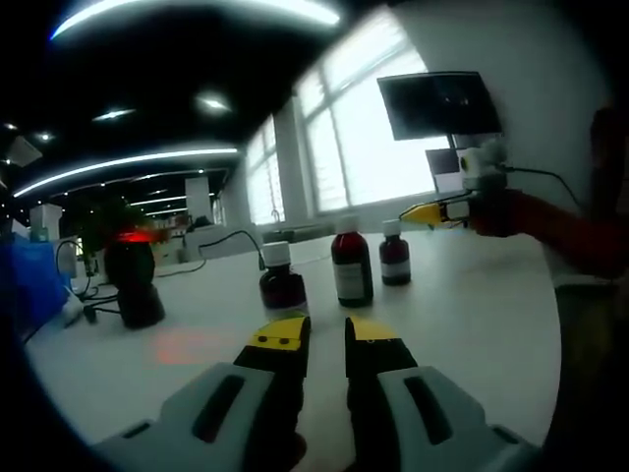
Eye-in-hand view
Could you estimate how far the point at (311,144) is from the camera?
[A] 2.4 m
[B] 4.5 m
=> A
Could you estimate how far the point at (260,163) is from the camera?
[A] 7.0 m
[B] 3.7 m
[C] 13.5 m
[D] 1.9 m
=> B
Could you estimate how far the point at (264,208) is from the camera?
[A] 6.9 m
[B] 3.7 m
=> B
